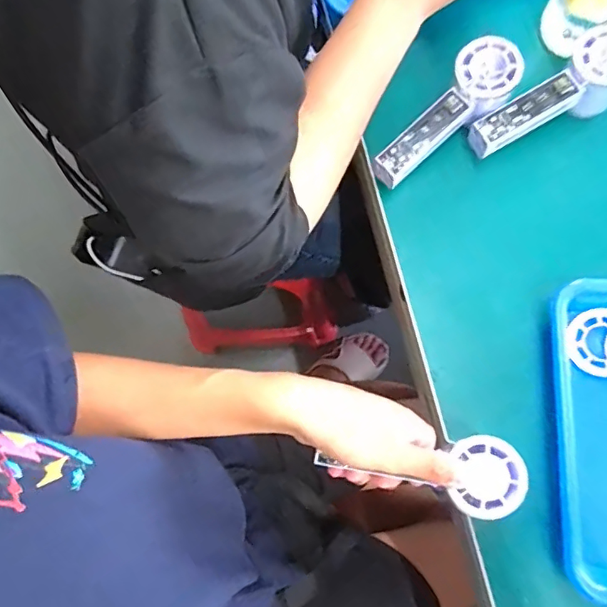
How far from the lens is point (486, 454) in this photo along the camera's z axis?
14.11 inches

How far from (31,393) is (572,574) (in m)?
0.407

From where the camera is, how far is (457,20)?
52.9 centimetres

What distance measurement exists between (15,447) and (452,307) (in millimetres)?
365

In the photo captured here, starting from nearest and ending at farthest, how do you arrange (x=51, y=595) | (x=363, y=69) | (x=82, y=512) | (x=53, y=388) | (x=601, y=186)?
1. (x=51, y=595)
2. (x=82, y=512)
3. (x=53, y=388)
4. (x=363, y=69)
5. (x=601, y=186)

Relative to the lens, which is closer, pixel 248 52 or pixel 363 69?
pixel 248 52

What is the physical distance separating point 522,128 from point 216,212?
0.301 metres

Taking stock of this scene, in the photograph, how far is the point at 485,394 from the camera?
1.478 ft

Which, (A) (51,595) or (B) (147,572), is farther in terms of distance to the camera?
(B) (147,572)

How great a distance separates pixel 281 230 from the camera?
0.377 m

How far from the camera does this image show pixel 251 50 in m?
0.272

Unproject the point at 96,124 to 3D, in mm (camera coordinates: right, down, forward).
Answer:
(-112, -96, 277)

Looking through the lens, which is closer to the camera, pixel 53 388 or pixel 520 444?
pixel 53 388

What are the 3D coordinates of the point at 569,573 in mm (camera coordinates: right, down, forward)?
(201, 203, 366)

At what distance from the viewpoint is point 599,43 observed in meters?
0.456

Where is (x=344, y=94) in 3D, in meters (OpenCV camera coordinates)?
(0.032, -0.160, 0.399)

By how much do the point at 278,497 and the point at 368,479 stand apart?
0.207 m

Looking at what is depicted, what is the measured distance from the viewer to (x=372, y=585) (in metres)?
0.572

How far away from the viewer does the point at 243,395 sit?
0.348 metres

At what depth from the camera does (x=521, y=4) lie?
0.528 metres

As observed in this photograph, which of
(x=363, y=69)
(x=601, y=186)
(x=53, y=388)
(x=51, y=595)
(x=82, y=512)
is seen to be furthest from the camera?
(x=601, y=186)

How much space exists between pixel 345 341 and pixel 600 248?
705 millimetres

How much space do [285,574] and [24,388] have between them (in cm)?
34.5
